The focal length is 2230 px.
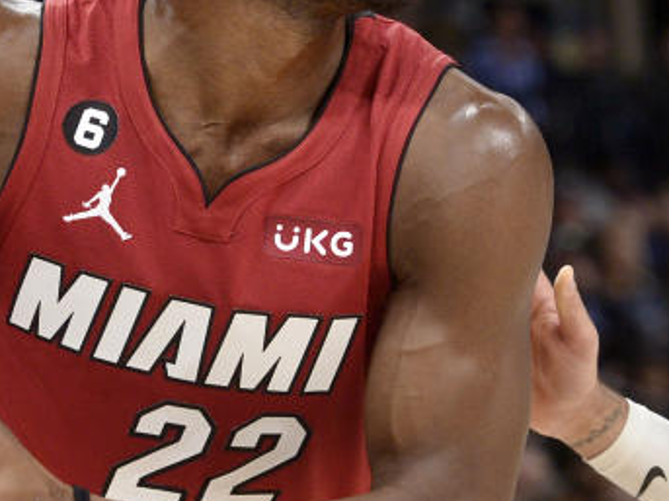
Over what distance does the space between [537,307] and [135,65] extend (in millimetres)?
771

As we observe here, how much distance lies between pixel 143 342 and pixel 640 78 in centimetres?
1529

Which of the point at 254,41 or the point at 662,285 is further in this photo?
the point at 662,285

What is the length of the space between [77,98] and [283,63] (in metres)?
0.30

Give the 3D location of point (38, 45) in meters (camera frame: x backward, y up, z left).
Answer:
(-3.19, 0.29, 0.42)

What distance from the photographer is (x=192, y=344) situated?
3.04 meters

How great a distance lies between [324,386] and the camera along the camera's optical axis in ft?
10.1

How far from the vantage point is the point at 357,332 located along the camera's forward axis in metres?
3.07

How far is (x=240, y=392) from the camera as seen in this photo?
3.06 meters

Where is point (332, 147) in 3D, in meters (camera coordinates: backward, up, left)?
(-3.12, 0.14, 0.00)

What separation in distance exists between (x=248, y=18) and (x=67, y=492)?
91 centimetres

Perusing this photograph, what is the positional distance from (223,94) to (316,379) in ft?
1.42

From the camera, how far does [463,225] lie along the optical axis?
3.01 m

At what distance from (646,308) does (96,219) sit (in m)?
11.6

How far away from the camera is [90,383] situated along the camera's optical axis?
3088mm

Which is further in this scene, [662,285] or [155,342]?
[662,285]

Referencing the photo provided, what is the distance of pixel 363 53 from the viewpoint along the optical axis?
328cm

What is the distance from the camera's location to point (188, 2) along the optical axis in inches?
127

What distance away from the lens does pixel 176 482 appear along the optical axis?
3122mm

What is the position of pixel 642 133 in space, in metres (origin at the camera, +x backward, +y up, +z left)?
(-17.08, 0.90, -2.37)
